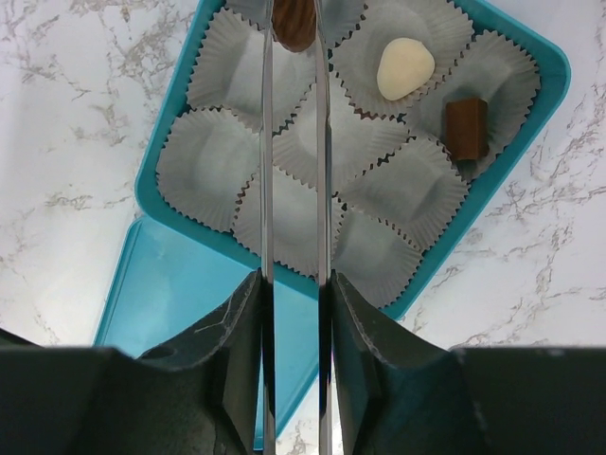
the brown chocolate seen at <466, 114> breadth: 2.3 centimeters.
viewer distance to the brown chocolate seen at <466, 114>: 22.1 centimeters.
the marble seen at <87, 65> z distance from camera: 25.0 centimeters.
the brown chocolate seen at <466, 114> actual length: 3.5 centimeters.
